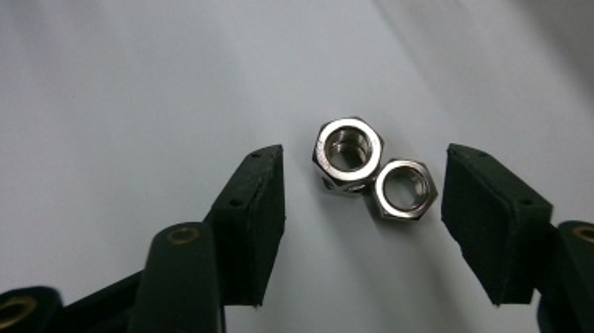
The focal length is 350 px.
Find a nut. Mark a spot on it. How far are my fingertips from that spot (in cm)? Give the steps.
Where the fingertips would meet: at (363, 176), depth ≈ 11.2 cm
Nut: at (350, 145), depth ≈ 12.8 cm
Ahead = object depth - fingertip depth = 12.8 - 11.2 = 1.6 cm
Right of the fingertips ≈ -0.4 cm
Down from the fingertips ≈ -1.0 cm
Straight-line distance = √(ahead² + right² + down²) = √(1.6² + (-0.4)² + (-1.0)²) = 1.9 cm
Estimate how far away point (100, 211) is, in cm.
12.8
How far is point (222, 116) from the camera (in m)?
0.138
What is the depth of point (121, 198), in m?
0.129
